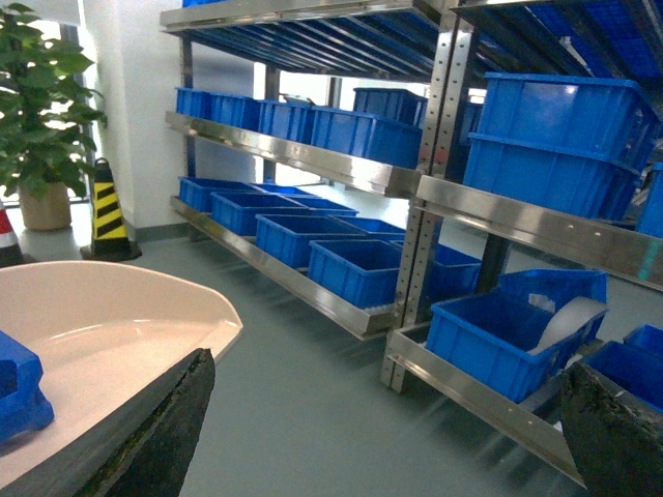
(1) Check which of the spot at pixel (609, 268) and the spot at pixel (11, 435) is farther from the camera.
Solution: The spot at pixel (609, 268) lies farther out.
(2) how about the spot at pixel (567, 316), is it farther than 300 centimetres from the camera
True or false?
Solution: False
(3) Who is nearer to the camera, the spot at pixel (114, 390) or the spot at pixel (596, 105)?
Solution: The spot at pixel (114, 390) is the nearer one.
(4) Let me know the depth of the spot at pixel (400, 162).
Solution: I'd estimate 155.2 centimetres.
